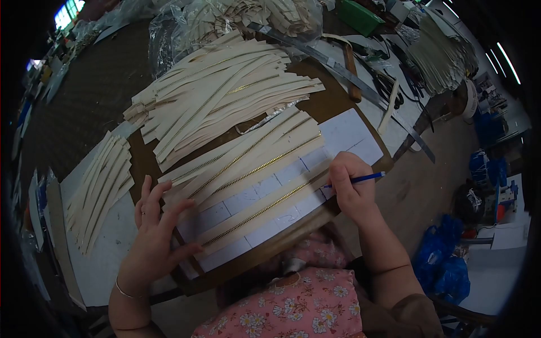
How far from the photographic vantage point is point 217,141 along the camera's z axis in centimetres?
26.0

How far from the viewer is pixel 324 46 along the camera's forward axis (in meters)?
0.36

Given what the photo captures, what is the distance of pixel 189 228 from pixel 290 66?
34.9cm

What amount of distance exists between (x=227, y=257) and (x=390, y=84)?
0.56 meters

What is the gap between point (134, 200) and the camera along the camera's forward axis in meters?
0.23

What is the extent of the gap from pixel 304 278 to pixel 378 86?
1.508 feet

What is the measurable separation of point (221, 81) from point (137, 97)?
0.17 m

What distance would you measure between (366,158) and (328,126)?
9.2cm

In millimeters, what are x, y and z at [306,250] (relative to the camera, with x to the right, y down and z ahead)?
(68, 156, 317)

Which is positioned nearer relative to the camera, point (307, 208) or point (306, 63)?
point (307, 208)

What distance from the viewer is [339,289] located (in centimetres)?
18.9

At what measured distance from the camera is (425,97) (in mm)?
410

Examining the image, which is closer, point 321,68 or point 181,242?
point 181,242

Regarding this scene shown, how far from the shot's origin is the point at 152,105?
0.766 ft

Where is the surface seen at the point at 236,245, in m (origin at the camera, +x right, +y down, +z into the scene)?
(-0.052, 0.107, 0.232)

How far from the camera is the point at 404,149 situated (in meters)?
0.33

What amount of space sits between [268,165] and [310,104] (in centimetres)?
14.1

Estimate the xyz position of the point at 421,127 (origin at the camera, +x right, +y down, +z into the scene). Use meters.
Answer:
(0.440, -0.133, 0.360)

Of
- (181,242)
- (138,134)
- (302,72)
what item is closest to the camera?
(181,242)

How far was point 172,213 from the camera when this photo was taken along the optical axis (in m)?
0.19

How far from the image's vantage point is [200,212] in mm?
237

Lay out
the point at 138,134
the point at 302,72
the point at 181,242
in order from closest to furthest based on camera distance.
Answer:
the point at 181,242 < the point at 138,134 < the point at 302,72

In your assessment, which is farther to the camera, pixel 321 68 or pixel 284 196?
pixel 321 68
